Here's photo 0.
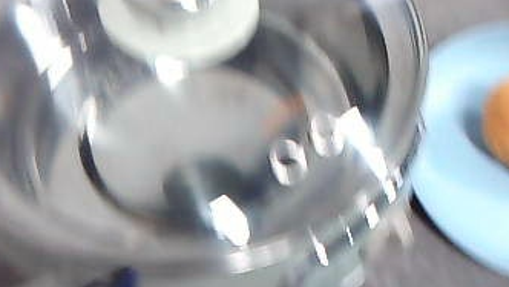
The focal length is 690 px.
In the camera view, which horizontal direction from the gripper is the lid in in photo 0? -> left
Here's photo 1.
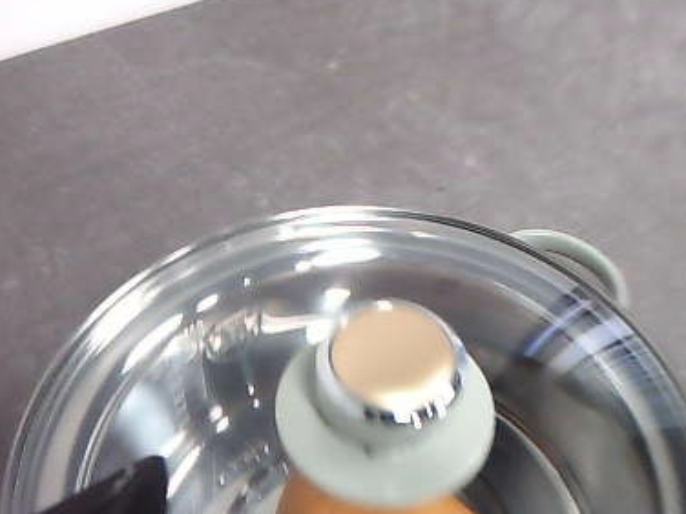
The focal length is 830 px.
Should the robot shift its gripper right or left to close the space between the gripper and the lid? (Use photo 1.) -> right
